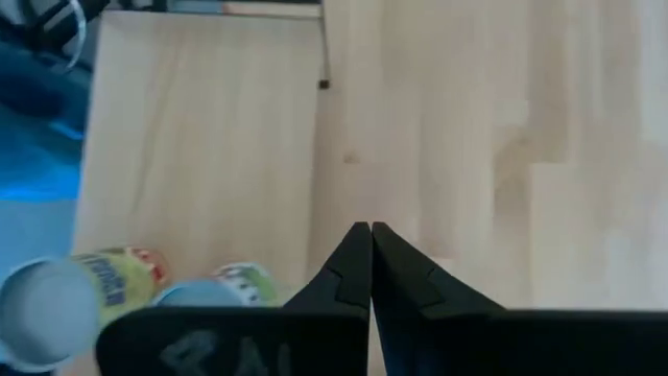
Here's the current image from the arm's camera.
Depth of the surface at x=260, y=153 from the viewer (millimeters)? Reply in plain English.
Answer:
285 mm, roughly.
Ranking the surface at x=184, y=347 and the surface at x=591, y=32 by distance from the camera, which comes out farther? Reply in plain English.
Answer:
The farther one is the surface at x=591, y=32.
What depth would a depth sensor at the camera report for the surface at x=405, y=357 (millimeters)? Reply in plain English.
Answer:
It's roughly 66 mm from the lens.
